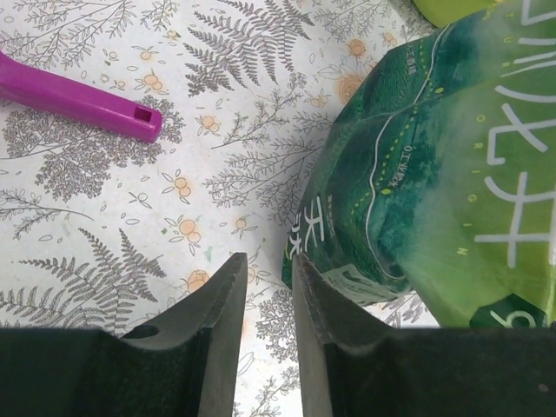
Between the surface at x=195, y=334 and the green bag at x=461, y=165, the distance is 0.161 metres.
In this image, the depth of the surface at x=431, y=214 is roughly 0.181 metres.
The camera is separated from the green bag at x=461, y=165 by 0.183 metres.
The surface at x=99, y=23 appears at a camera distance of 0.320 metres.
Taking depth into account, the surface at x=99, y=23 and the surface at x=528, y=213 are 0.347 metres apart.
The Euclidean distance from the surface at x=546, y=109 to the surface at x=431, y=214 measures 0.067 metres.
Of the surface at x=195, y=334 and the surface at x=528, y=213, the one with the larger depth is the surface at x=528, y=213.
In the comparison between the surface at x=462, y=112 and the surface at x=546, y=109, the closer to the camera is the surface at x=546, y=109.
